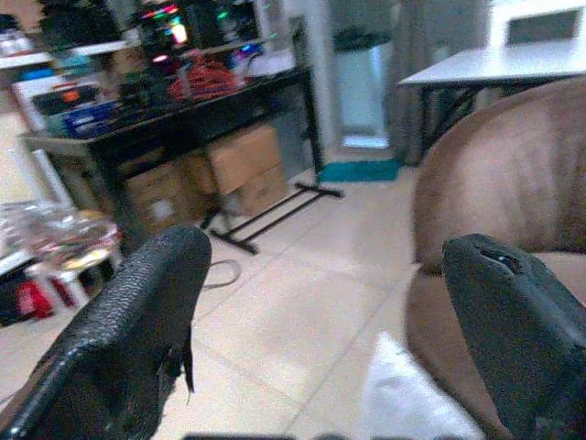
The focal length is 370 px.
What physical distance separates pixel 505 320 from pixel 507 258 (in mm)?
13

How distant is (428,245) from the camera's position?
795 mm

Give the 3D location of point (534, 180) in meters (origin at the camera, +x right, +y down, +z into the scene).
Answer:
(0.506, -0.086, 0.807)

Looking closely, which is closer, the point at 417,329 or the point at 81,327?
the point at 81,327

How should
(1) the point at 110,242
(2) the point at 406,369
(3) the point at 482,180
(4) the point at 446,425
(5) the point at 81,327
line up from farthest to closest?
(1) the point at 110,242
(3) the point at 482,180
(2) the point at 406,369
(4) the point at 446,425
(5) the point at 81,327

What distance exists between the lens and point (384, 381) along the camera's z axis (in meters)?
0.675

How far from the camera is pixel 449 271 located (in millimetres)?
101

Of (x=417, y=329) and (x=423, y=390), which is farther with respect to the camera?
(x=417, y=329)

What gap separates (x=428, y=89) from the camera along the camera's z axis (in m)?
1.120

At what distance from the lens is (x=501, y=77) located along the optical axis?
38.65 inches

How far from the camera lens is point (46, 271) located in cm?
138.2

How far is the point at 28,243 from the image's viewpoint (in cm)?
133.7

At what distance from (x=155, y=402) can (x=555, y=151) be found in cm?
94.7

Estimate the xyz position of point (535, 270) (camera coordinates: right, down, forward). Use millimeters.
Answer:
(45, 10, 71)

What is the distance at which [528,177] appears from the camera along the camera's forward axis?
806mm

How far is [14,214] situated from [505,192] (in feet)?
5.186

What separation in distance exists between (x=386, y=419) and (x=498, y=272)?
2.150 ft

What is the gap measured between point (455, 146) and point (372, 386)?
52.1cm

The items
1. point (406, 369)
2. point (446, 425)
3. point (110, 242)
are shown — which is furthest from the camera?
point (110, 242)

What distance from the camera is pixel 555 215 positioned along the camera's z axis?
0.817 m

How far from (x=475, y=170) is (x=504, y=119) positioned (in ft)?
0.496

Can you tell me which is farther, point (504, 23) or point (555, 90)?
point (504, 23)

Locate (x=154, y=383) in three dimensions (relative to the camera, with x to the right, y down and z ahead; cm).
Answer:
(-2.7, 3.0, 6.8)
